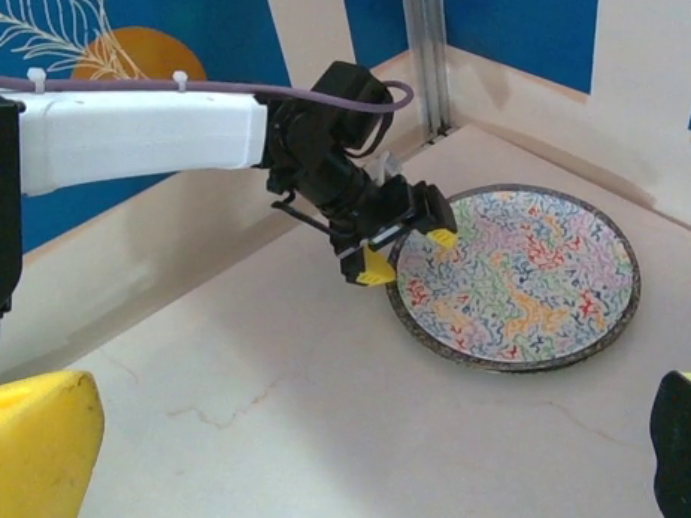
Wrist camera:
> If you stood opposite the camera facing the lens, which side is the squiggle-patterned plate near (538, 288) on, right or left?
left
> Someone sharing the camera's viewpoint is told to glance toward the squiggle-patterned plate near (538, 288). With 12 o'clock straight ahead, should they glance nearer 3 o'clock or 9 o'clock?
3 o'clock
